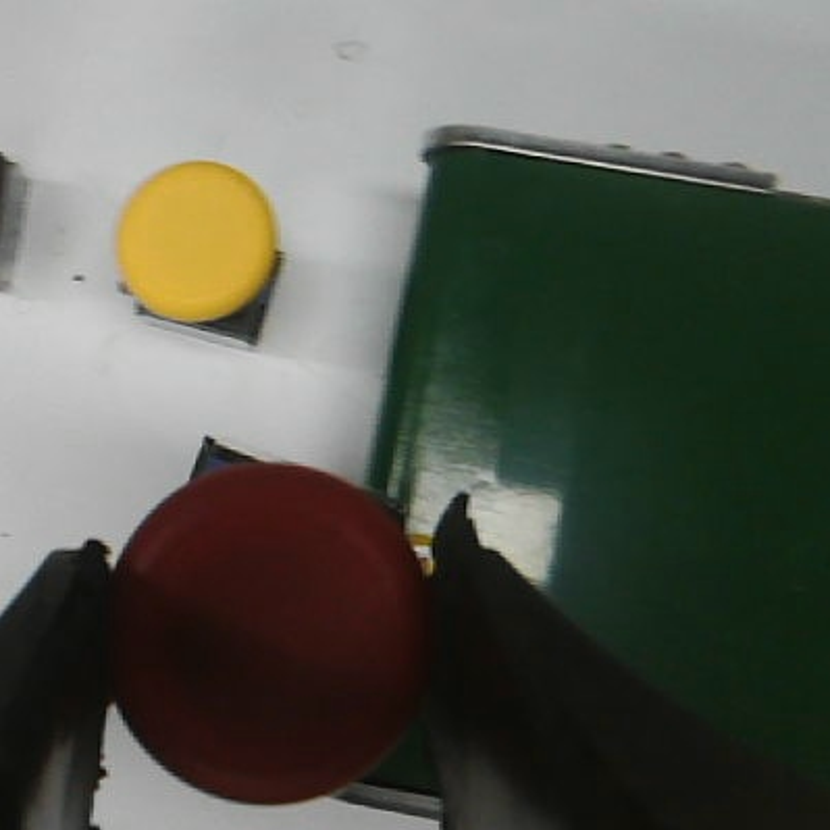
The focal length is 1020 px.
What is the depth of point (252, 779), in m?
0.12
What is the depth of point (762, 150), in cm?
31.4
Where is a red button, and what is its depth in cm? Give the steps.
Pixel: (271, 608)
Edges: (270, 464), (270, 801)
Size in the image = 801 - 464 = 337 px
Real size: about 3.8 cm
Depth = focal length * real size / size in the image = 1020 * 3.8 / 337 = 11.5 cm
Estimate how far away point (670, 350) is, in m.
0.24
